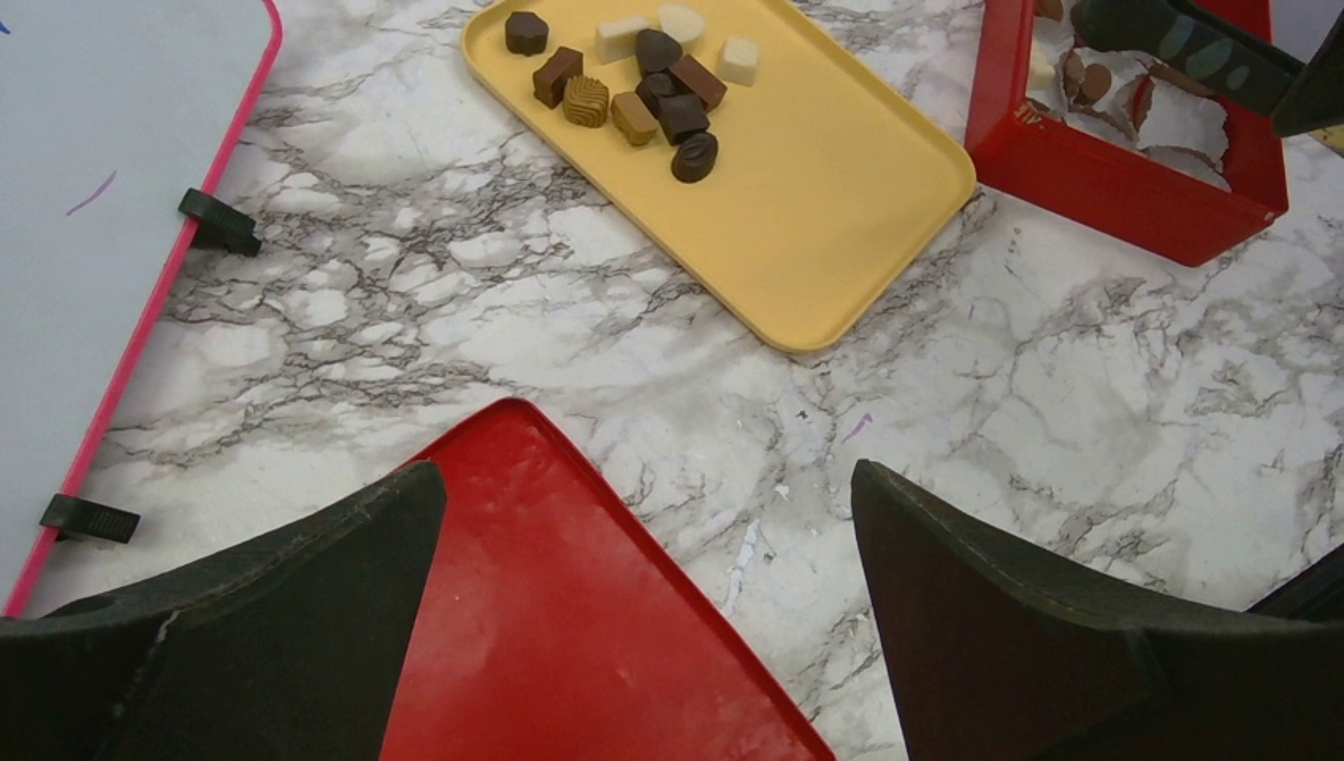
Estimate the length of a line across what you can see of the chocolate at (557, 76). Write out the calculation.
Actual size: about 3.9 cm
Edge pixels: (537, 98), (579, 53)
Size in the image = sqrt((579 - 537)^2 + (98 - 53)^2) = 62 px
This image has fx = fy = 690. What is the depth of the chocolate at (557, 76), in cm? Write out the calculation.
Distance from the camera = focal length * actual size / size in the image = 690 * 3.9 / 62 = 43.4 cm
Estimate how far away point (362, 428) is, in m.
0.34
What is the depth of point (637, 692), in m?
0.32
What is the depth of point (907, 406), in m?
0.41
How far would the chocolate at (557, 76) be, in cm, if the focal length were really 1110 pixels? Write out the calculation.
Distance from the camera = focal length * actual size / size in the image = 1110 * 3.9 / 62 = 69.8 cm
